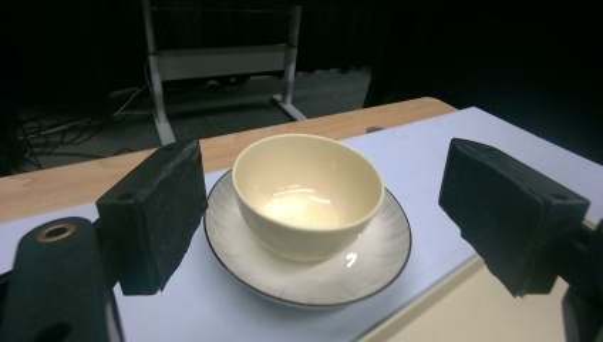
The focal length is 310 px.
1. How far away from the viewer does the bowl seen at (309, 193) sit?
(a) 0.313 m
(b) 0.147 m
(a)
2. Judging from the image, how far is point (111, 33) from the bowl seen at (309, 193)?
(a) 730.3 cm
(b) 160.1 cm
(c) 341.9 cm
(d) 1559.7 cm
(b)
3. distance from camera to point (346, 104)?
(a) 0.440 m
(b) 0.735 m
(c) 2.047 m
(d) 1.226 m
(c)
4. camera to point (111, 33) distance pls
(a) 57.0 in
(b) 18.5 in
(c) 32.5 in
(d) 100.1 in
(a)
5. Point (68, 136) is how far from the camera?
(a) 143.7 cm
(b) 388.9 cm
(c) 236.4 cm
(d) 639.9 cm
(a)
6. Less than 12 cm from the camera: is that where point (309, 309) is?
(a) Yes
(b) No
(b)
